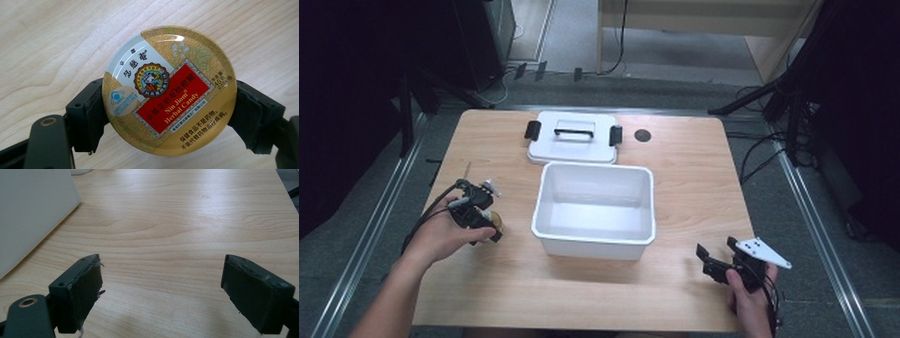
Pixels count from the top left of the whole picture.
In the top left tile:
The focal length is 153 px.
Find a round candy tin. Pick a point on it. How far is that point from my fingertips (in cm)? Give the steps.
Where the fingertips would meet: at (163, 93), depth ~ 11.2 cm
Round candy tin: at (169, 90), depth ~ 7.3 cm
Ahead = object depth - fingertip depth = 7.3 - 11.2 = -3.9 cm
Right of the fingertips ~ -0.1 cm
Down from the fingertips ~ -0.4 cm
Distance = sqrt(ahead**2 + right**2 + down**2) = sqrt((-3.9)**2 + (-0.1)**2 + (-0.4)**2) = 3.9 cm
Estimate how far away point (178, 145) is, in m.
0.077
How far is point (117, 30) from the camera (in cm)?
12.4
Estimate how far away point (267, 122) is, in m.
0.066
